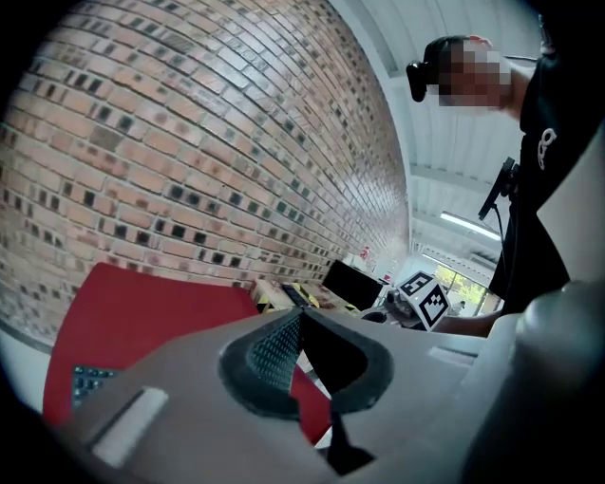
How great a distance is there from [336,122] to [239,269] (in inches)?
34.94

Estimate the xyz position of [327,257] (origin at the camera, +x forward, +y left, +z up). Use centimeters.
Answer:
(104.3, -18.1, -11.5)

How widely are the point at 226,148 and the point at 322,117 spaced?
1.592ft

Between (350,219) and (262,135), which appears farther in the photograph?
(350,219)

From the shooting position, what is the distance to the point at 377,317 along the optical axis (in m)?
0.243

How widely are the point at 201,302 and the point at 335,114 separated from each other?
3.420 feet

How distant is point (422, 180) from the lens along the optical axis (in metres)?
2.023

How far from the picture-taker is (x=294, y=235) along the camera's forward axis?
0.750 meters

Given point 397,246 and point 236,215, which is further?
point 397,246

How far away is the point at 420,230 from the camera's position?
12.062ft

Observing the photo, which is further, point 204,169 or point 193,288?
point 193,288

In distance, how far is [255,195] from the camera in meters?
0.527

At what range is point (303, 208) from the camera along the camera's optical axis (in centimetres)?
71.4

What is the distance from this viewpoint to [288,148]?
0.531 meters

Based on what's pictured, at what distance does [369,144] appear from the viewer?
0.876 metres

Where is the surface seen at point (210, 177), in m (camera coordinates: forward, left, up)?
(0.399, 0.301, 0.209)

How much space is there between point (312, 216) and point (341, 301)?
599 millimetres

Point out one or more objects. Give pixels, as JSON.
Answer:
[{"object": "keyboard", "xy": [90, 380]}, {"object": "red table", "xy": [141, 307]}]
